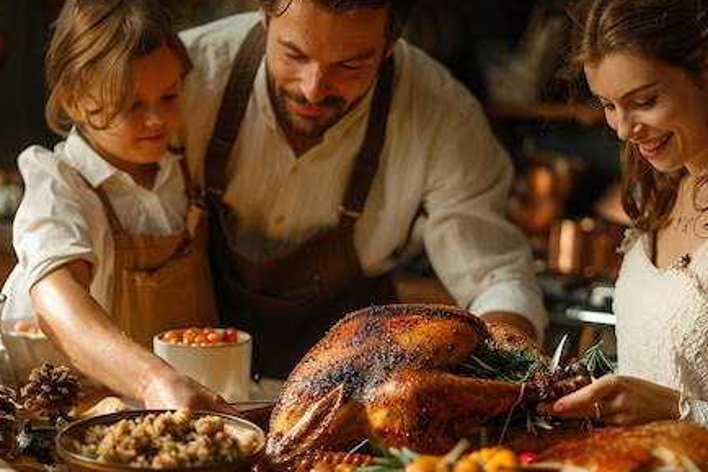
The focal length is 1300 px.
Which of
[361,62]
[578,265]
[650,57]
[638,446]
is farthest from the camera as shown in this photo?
[578,265]

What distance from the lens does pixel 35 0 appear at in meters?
4.99

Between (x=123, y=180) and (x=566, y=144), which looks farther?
(x=566, y=144)

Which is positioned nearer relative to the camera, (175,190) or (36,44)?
(175,190)

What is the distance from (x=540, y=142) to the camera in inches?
207

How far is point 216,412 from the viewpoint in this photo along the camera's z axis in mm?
2045

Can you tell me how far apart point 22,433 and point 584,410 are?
3.06 feet

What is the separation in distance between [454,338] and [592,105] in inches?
112

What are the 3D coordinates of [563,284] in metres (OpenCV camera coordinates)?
(0.67, 0.16, 4.13)

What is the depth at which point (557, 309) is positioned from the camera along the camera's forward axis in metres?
4.11

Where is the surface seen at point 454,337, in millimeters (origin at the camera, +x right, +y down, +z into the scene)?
(155, 157, 2012)

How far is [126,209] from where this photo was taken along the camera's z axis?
8.96ft

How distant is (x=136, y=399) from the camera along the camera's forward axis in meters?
2.31

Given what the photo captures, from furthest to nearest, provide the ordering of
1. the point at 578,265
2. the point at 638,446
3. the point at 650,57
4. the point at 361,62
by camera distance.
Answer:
the point at 578,265
the point at 361,62
the point at 650,57
the point at 638,446

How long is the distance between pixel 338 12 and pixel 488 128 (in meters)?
0.71

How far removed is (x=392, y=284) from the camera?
3.18 m

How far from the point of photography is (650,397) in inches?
77.1

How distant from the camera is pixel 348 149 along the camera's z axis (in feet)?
9.85

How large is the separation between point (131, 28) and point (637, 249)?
1095mm

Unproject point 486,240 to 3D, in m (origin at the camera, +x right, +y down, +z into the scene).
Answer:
(0.31, 0.01, 3.06)

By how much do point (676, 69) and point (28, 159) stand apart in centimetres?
132

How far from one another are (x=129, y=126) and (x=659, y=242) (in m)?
1.08

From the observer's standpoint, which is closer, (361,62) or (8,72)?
(361,62)
